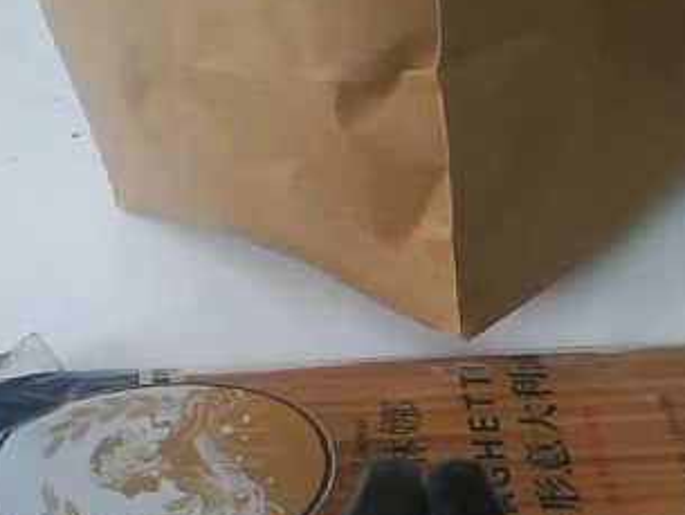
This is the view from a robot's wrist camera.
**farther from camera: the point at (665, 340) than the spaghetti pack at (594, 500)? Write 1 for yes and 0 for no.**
1

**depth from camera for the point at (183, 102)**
The camera is 11.6 in from the point at (183, 102).

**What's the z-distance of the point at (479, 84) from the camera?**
Estimated at 9.5 in.

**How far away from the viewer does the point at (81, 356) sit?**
It's about 12.3 in away.

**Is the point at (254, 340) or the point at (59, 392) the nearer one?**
Going with the point at (59, 392).

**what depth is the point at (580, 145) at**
The depth is 11.3 in.

